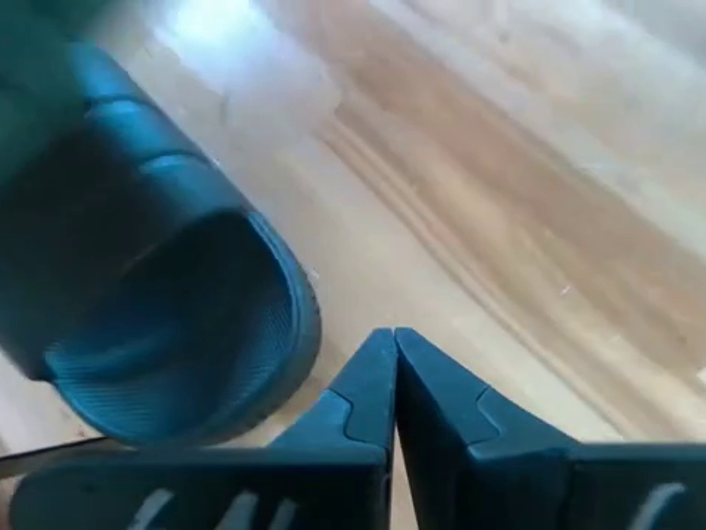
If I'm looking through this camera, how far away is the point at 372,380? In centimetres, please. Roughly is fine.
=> 8 centimetres
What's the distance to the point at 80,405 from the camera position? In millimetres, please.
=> 166 millimetres
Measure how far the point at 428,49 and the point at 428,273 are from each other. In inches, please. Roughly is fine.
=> 4 inches
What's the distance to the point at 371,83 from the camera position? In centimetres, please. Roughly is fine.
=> 21 centimetres
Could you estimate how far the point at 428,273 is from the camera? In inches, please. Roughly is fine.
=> 7 inches
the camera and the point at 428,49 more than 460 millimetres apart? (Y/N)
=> N
